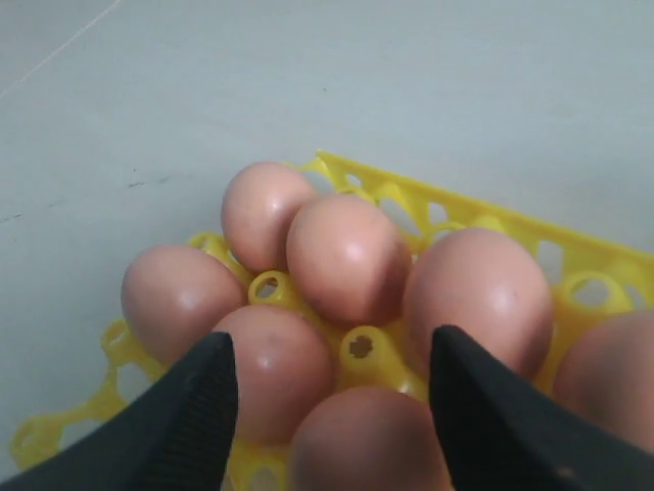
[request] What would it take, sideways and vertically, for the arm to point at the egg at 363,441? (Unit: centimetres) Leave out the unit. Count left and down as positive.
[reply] (-0.7, 1.2)
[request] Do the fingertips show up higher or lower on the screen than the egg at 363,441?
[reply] higher
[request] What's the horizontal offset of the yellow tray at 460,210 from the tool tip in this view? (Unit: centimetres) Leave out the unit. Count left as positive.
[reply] -5.2
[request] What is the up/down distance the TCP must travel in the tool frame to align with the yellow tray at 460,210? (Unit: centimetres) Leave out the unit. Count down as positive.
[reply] -1.1
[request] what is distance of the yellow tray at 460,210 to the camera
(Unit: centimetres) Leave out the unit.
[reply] 19.5
